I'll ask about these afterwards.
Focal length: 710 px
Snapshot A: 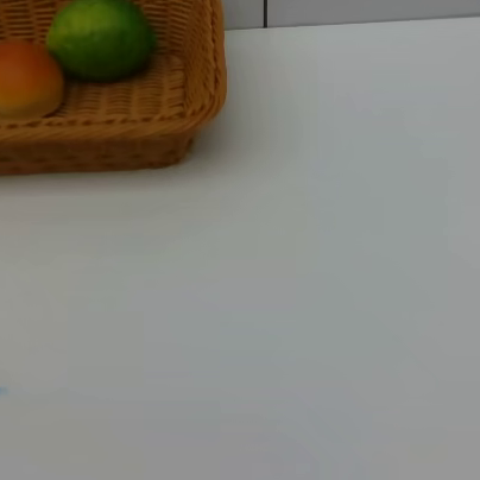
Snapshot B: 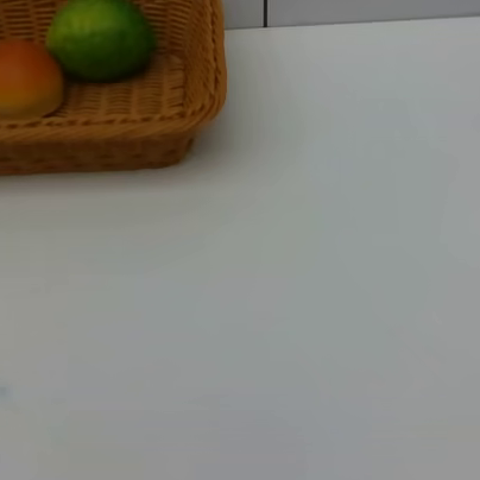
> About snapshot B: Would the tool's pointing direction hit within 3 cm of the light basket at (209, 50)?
yes
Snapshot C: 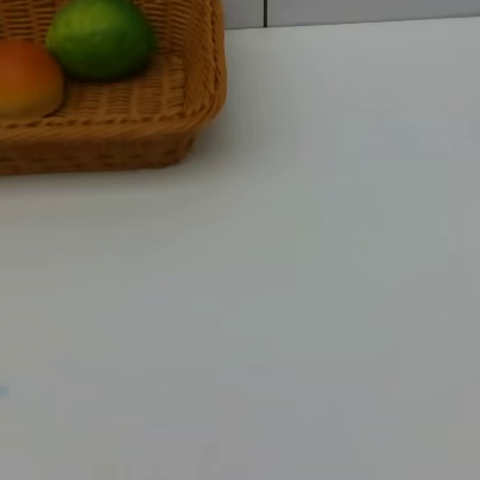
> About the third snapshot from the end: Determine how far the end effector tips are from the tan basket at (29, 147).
42 cm
